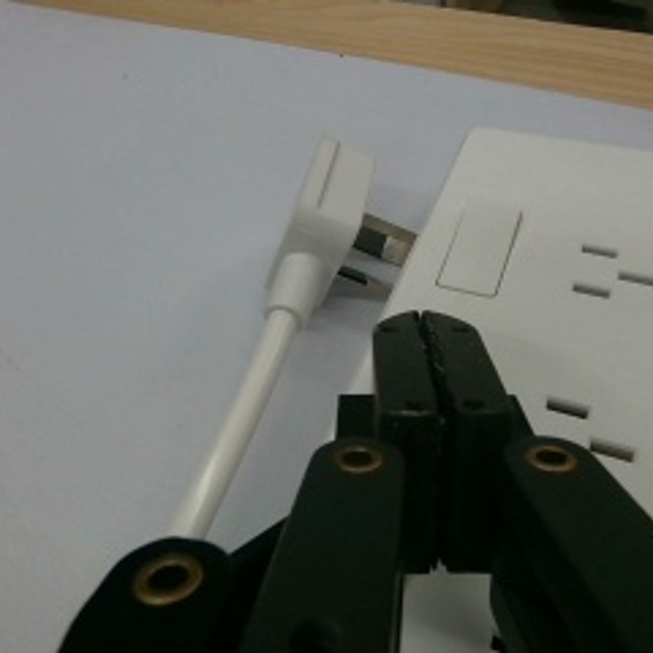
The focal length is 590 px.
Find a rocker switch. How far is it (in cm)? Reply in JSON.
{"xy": [480, 251], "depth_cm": 14.0}
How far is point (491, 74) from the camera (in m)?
0.28
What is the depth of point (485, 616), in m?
0.08
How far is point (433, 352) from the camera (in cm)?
9.0
